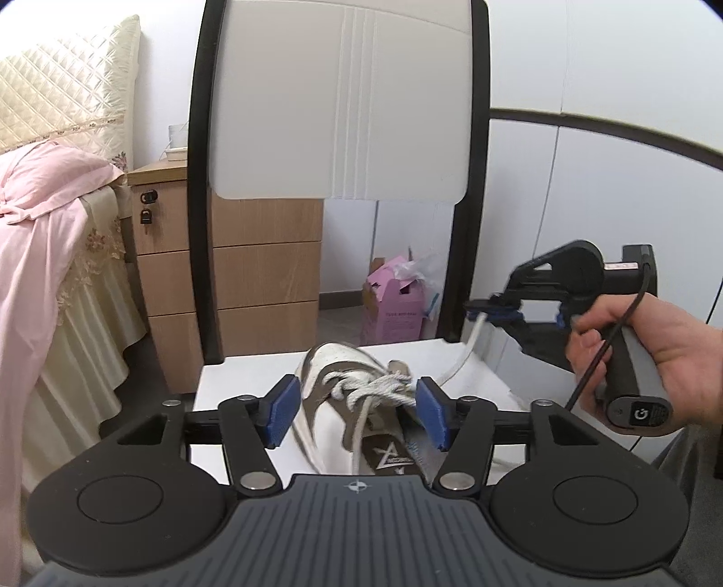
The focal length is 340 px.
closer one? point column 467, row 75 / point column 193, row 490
point column 193, row 490
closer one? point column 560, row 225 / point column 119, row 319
point column 560, row 225
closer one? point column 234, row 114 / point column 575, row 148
point column 234, row 114
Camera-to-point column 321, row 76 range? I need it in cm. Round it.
30
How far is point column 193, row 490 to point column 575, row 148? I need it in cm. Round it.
63
